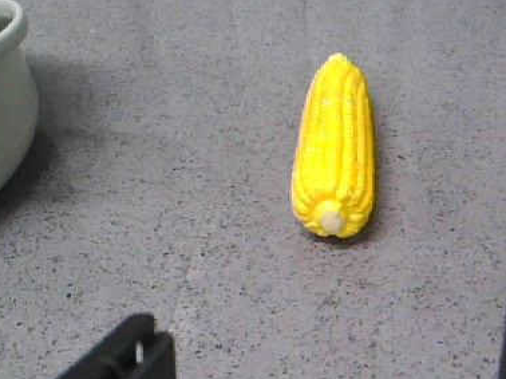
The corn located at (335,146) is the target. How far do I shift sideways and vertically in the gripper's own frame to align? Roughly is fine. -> right by 3 mm / down by 51 mm
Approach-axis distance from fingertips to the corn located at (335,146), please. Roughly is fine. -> 274 mm
